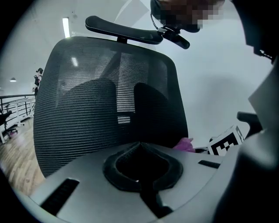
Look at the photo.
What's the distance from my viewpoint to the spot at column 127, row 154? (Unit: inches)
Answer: 3.0 in
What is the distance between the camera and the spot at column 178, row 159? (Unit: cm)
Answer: 5.3 cm
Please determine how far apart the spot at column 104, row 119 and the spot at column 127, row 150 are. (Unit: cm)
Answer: 8.4 cm
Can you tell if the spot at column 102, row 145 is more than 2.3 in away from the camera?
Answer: yes
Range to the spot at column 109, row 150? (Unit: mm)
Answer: 76 mm
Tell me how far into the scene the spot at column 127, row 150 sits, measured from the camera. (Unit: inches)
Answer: 3.1 in
